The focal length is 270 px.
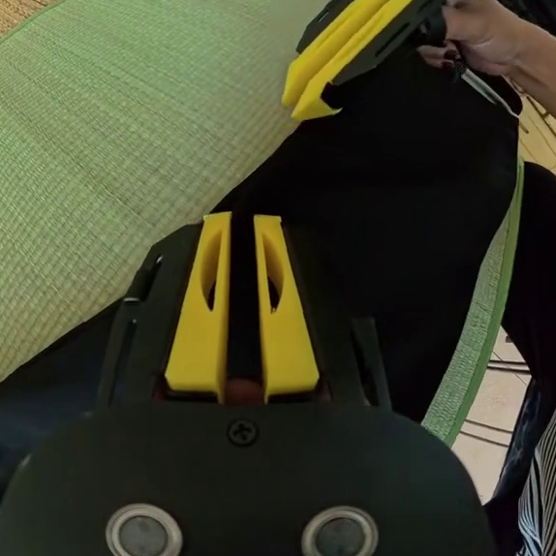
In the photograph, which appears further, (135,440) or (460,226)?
(460,226)

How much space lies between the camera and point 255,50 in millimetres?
230

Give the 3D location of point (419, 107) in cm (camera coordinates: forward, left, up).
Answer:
(26.9, -18.3, 19.9)

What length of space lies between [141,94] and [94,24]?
162 millimetres

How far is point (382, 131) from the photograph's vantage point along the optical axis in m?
0.243

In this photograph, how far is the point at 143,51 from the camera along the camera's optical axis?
7.66 inches

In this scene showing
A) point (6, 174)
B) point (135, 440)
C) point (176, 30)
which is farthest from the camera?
point (176, 30)

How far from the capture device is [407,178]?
25.1 centimetres

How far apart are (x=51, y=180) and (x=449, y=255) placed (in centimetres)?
37.4

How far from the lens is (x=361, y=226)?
0.749 feet

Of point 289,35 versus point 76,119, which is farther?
point 289,35

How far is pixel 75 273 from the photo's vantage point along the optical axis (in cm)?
16.3

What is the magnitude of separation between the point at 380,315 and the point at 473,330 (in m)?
0.111

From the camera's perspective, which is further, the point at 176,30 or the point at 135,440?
the point at 176,30

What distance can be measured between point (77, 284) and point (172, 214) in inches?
3.49

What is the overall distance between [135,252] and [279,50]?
0.270m

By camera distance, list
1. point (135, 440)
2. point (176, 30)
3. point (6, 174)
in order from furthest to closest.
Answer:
point (176, 30)
point (6, 174)
point (135, 440)

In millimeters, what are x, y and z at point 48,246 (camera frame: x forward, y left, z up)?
(158, 171, 17)

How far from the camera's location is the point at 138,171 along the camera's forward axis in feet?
0.600

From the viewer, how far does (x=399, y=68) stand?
0.905 feet

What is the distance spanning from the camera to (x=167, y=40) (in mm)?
203

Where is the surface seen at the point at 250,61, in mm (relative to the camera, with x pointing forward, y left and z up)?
(226, 24, 225)

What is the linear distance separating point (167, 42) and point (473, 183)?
1.292 ft
